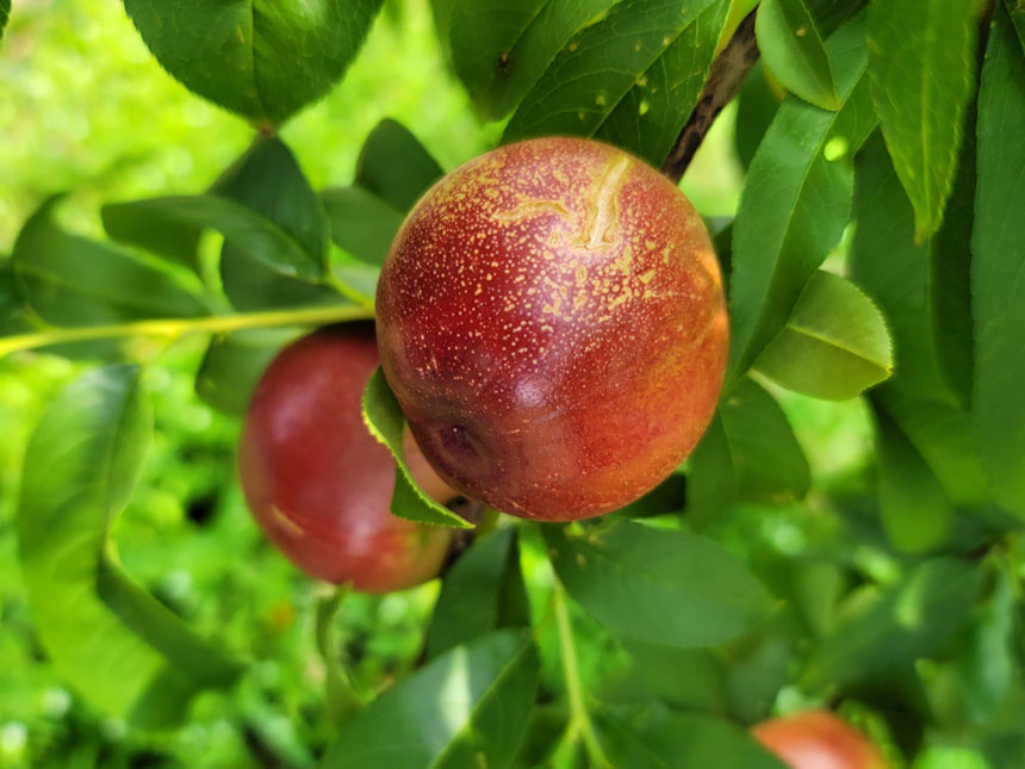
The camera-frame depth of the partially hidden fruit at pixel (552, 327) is 212 mm.
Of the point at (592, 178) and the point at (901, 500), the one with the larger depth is the point at (901, 500).
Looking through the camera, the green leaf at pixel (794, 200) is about 218 mm away.
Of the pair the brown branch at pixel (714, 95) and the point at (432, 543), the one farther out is the point at (432, 543).
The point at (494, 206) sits 219 mm from the camera.
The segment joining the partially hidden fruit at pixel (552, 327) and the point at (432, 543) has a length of 101 mm.
